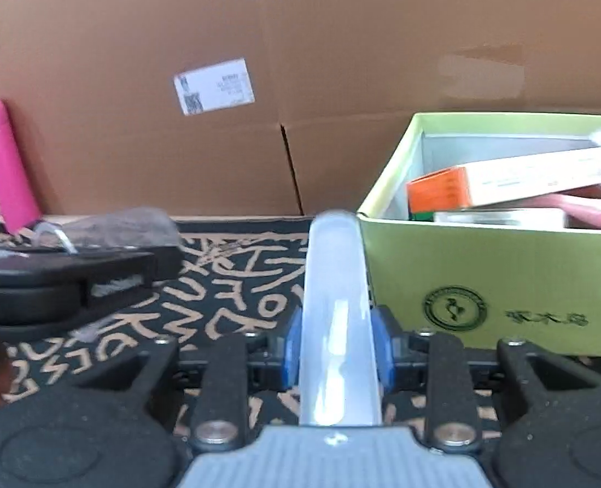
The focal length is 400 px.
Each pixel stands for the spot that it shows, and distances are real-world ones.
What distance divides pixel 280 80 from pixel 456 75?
0.467 ft

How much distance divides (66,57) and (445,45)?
384 millimetres

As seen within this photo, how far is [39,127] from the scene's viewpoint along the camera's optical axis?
0.429m

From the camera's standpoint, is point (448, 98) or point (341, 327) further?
point (448, 98)

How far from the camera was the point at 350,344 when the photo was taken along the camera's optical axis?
0.379ft

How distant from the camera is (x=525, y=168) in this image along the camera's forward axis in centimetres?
19.1

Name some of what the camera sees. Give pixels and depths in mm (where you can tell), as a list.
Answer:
- pink bottle (3, 163): 464 mm
- translucent white tube-like container (337, 300): 129 mm
- large cardboard box (334, 27): 277 mm
- orange-and-white carton (514, 180): 192 mm
- black patterned cloth (225, 289): 336 mm
- green box (553, 289)

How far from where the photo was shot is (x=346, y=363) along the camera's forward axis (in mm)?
110

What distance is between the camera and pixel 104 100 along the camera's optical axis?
0.375m

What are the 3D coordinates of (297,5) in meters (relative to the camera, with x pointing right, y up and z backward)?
(-0.005, 0.183, -0.273)

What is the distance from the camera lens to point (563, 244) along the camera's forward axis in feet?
0.491

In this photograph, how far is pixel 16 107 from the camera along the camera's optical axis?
423mm

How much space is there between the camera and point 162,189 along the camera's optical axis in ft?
1.373

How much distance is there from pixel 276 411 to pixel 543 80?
30.2 centimetres

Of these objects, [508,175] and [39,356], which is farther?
[39,356]

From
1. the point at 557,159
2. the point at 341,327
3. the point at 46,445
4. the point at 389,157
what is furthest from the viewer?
the point at 389,157

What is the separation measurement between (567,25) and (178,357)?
1.054 feet

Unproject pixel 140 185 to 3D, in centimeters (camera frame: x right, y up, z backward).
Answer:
(-17.9, 6.2, -42.5)
